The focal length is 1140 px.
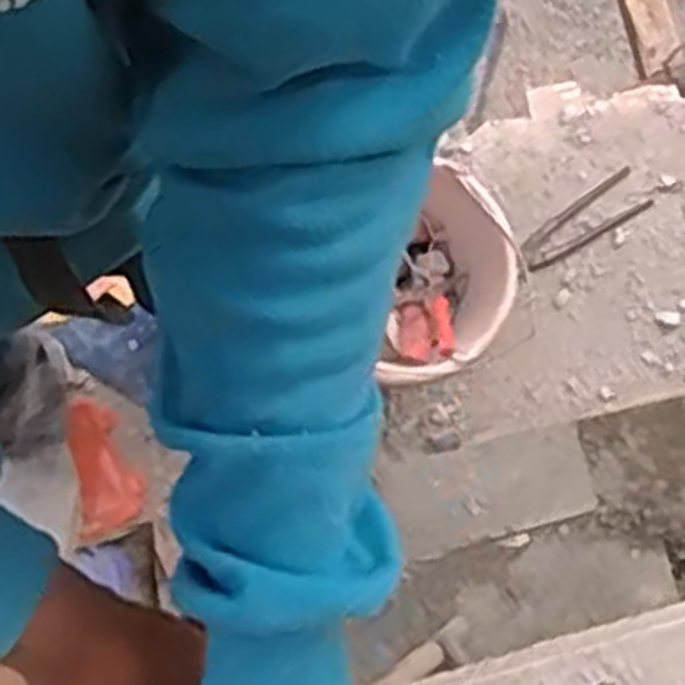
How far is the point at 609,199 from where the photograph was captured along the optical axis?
1.330 metres

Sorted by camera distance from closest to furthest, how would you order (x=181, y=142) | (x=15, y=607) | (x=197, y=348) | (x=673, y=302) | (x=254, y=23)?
1. (x=254, y=23)
2. (x=181, y=142)
3. (x=197, y=348)
4. (x=15, y=607)
5. (x=673, y=302)

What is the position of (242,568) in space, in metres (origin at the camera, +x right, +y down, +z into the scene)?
(-0.030, 0.069, 0.367)

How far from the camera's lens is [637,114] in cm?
134.0

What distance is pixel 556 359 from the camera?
4.290ft

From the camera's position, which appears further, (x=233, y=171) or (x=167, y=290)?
(x=167, y=290)

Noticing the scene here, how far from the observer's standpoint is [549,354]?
131.1 cm

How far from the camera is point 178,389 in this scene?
1.277ft

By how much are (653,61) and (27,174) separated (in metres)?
1.216

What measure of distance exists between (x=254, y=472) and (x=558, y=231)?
1.016m

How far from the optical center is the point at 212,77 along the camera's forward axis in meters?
0.322

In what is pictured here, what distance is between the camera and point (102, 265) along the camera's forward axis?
1.802 feet

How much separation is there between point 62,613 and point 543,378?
94.0 centimetres

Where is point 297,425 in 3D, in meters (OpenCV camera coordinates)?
(-0.014, 0.025, 0.365)

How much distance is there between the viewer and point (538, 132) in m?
1.342

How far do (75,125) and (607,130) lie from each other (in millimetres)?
1087

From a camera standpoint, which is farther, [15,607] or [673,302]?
[673,302]

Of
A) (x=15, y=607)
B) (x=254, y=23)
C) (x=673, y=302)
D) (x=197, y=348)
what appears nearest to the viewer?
(x=254, y=23)

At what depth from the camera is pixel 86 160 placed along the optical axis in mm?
378

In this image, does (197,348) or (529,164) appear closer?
(197,348)

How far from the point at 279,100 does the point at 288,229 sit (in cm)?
4.2

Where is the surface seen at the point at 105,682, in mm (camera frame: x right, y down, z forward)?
(-84, 120, 431)

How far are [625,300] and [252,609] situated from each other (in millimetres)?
1020
